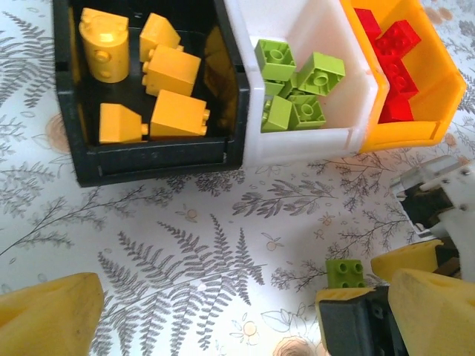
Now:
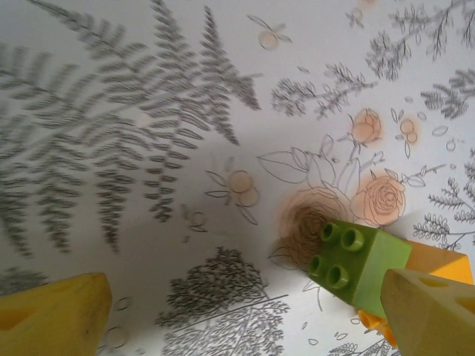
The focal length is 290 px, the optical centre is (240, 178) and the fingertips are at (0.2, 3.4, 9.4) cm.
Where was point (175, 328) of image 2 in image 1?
out of view
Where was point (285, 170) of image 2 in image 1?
[276, 323]
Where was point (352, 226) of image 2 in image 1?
out of view
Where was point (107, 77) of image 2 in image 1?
[187, 262]
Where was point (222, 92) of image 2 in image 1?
[244, 273]
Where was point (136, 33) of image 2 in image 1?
[204, 240]
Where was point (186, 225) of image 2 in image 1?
[217, 353]
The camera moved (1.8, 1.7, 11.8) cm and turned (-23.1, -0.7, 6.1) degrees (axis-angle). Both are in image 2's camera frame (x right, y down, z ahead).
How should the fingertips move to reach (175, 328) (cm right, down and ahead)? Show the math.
Match in image 1: out of view, so can't triangulate
Estimated depth ≈ 12.2 cm
Right of the camera = (x − centre x) × depth / focal length = (175 − 240) × 12.2 / 290 = -2.7 cm
Down from the camera = (y − centre y) × depth / focal length = (328 − 178) × 12.2 / 290 = 6.3 cm
From the fingertips = (right, down, depth) − fingertips = (-2.7, 6.3, 12.2) − (0.2, 3.4, 9.4) = (-2.9, 2.9, 2.8) cm
Between the fingers? no
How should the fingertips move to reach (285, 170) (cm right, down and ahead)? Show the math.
Match in image 1: (276, 323)
Lens distortion: small, but there's too little parallax to triangulate reliably
Estimated depth ≈ 13.6 cm
Right of the camera = (x − centre x) × depth / focal length = (285 − 240) × 13.6 / 290 = 2.1 cm
Down from the camera = (y − centre y) × depth / focal length = (170 − 178) × 13.6 / 290 = -0.4 cm
From the fingertips = (right, down, depth) − fingertips = (2.1, -0.4, 13.6) − (0.2, 3.4, 9.4) = (1.9, -3.8, 4.2) cm
Between the fingers? no
